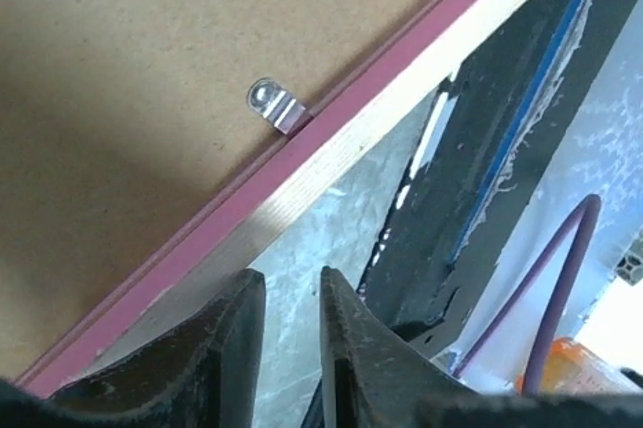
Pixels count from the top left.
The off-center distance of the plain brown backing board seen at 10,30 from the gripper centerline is 3.9 cm left.
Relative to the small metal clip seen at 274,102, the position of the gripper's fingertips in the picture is lower.
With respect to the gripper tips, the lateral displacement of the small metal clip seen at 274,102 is 0.2 cm left.
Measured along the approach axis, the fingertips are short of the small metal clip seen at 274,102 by 2.1 cm.
